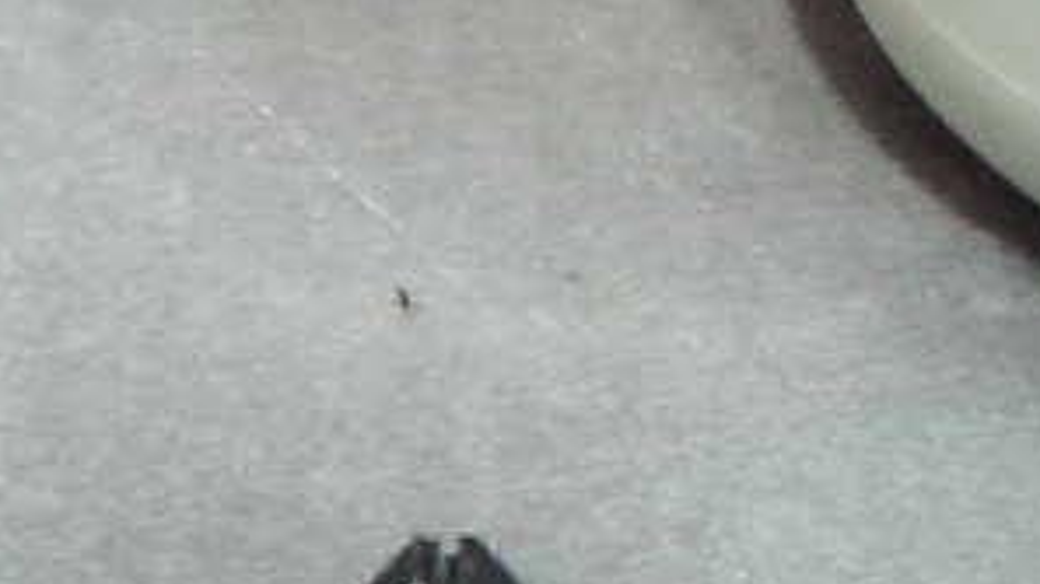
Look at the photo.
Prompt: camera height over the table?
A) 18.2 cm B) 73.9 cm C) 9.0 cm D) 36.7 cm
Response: A

